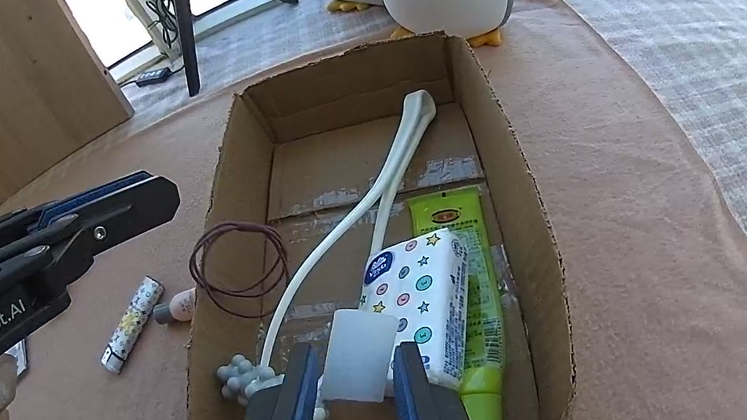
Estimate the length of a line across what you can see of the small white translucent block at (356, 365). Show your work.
Actual size ~ 2.7 cm
Opposite edges: (350, 401), (367, 311)
Size in the image = sqrt((367 - 350)**2 + (401 - 311)**2) = 92 px
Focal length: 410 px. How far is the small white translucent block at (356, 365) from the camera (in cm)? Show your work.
Depth = focal length * actual size / size in the image = 410 * 2.7 / 92 = 12.0 cm
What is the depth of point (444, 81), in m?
0.281
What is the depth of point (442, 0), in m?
0.286
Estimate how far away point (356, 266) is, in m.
0.251
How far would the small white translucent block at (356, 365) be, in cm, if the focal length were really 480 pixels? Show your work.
Depth = focal length * actual size / size in the image = 480 * 2.7 / 92 = 14.1 cm
